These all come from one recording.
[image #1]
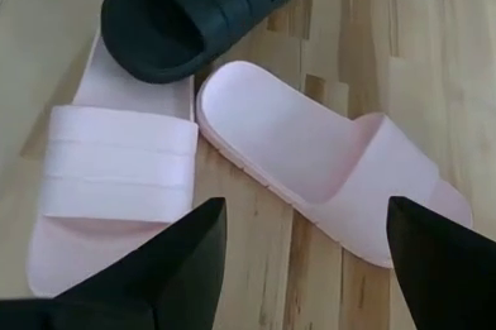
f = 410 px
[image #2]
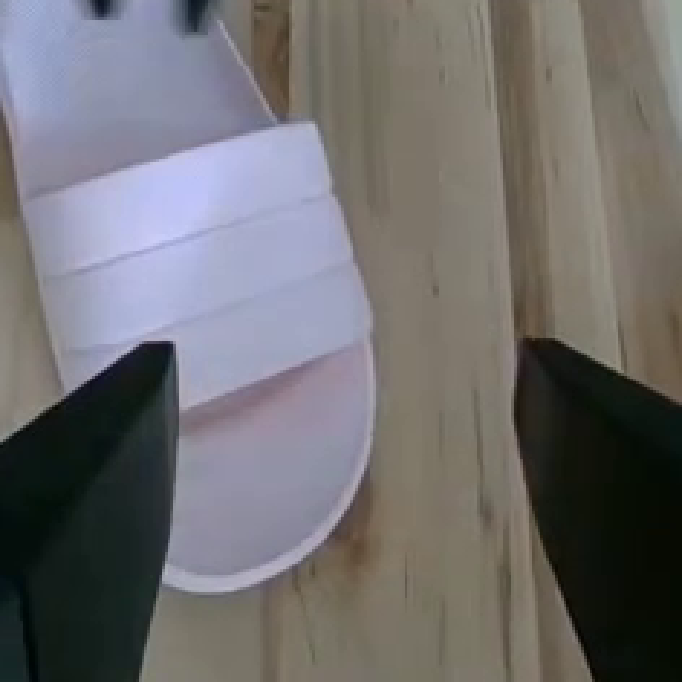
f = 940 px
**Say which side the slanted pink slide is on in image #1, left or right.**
right

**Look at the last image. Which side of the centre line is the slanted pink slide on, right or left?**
left

